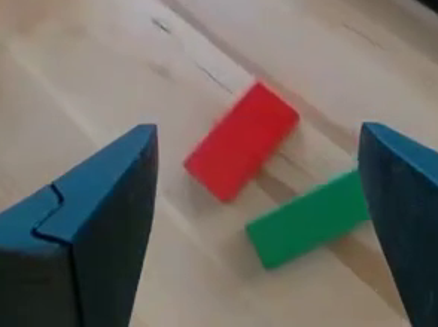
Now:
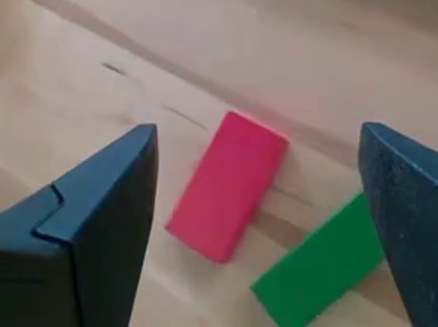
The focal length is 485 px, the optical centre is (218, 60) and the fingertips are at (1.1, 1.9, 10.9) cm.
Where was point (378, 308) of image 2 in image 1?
[346, 268]
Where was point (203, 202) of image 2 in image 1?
[219, 151]
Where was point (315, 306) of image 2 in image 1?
[294, 252]
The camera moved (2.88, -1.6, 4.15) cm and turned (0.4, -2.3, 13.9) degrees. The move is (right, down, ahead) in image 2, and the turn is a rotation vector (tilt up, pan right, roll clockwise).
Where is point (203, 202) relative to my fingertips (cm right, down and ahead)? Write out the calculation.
In image 1: (219, 151)
Lens distortion: small
With the camera's turn undone = (219, 151) rotated by (-0.4, 2.3, -13.9) degrees = (261, 149)
Parallax in x = 261 - 203 = 58 px
Pixels from centre = 261 - 218 = 43 px
Depth = (focal length * move right - pixels from centre * move ahead) / parallax = (485 * 2.88 - 43 * 4.15) / 58 = (1396.8 - 178.45) / 58 = 1218.35 / 58 = 21.0 cm
Right of the camera = (x - centre x) * depth / focal length = (203 - 218) * 21.0 / 485 = -0.6 cm
Down from the camera = (y - centre y) * depth / focal length = (202 - 60) * 21.0 / 485 = 6.1 cm
From the fingertips = (right, down, depth) - fingertips = (-0.6, 6.1, 21.0) - (1.1, 1.9, 10.9) = (-1.7, 4.2, 10.1) cm
Would the fingertips close on that exact spot? no
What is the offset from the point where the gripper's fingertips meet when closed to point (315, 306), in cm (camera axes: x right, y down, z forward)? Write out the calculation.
In image 1: (294, 252)
Lens distortion: small
With the camera's turn undone = (294, 252) rotated by (-0.4, 2.3, -13.9) degrees = (359, 231)
Parallax in y = 231 - 306 = -75 px
Pixels from centre = 231 - 60 = 171 px
Depth = (focal length * move down - pixels from centre * move ahead) / parallax = (485 * (-1.6) - 171 * 4.15) / (-75) = (-776 - 709.65) / (-75) = -1485.65 / (-75) = 19.8 cm
Right of the camera = (x - centre x) * depth / focal length = (315 - 218) * 19.8 / 485 = 4.0 cm
Down from the camera = (y - centre y) * depth / focal length = (306 - 60) * 19.8 / 485 = 10.0 cm
From the fingertips = (right, down, depth) - fingertips = (4.0, 10.0, 19.8) - (1.1, 1.9, 10.9) = (2.9, 8.1, 8.9) cm
Would the fingertips close on that exact spot? no
